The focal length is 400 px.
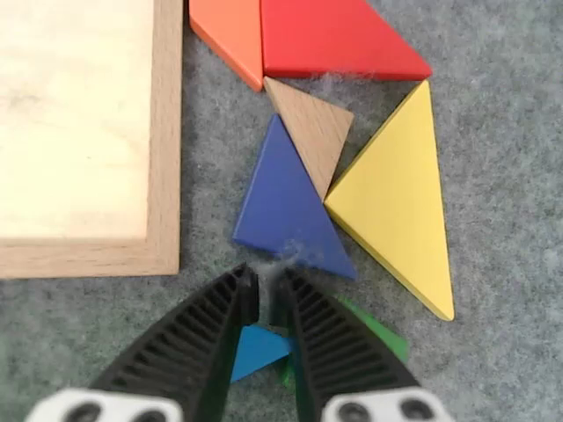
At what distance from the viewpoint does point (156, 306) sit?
0.430 ft

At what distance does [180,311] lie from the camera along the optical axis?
0.326ft

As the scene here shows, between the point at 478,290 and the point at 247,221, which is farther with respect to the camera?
the point at 478,290

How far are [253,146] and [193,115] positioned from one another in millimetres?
24

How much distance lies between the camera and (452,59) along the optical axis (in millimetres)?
171

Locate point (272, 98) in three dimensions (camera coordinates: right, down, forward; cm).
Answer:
(-0.2, -3.9, 14.7)

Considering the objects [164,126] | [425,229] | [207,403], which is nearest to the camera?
[207,403]

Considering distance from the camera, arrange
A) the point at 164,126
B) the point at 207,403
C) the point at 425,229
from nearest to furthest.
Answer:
the point at 207,403 < the point at 164,126 < the point at 425,229

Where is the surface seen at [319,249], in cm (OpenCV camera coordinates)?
(1.5, 1.5, 14.2)

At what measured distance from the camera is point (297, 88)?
0.154 meters

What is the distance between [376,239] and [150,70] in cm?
9.8

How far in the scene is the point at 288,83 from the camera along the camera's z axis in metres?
0.153

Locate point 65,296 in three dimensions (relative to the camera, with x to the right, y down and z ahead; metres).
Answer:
(-0.066, 0.028, 0.125)

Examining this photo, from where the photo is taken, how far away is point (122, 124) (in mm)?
133

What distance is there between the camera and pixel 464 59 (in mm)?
173

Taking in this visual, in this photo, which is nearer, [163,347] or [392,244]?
[163,347]

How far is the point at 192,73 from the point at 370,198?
79 mm

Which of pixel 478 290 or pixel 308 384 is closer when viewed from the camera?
pixel 308 384

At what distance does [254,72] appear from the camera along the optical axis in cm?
14.4

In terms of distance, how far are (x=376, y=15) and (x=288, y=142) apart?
65 mm

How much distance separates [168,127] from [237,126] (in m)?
0.025

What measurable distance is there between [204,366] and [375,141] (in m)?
0.104

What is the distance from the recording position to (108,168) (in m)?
0.131
